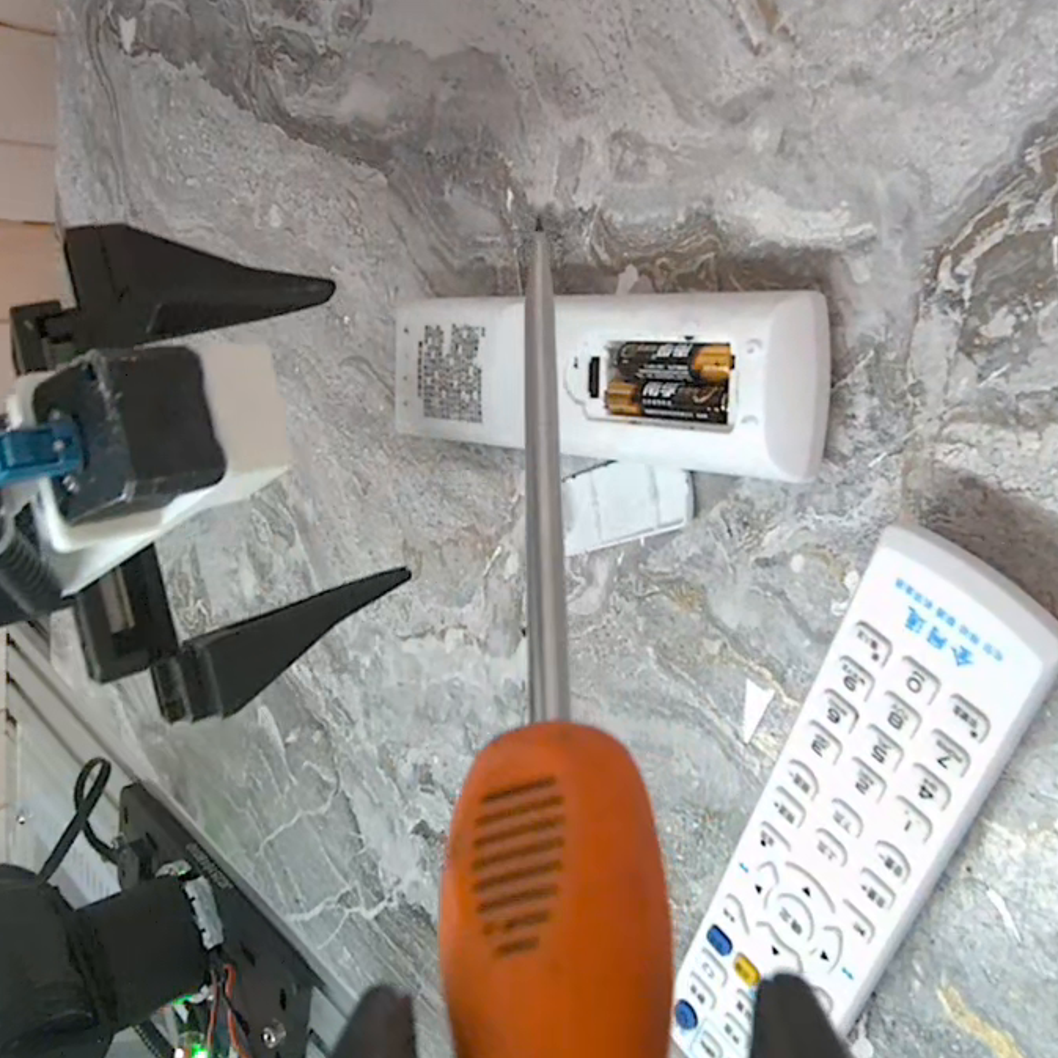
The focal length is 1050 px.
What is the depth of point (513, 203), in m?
0.379
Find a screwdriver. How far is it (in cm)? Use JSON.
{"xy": [557, 903], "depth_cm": 8.7}
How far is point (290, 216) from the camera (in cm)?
47.8
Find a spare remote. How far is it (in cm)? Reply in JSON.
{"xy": [876, 789], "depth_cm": 27.0}
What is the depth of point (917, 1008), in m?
0.291
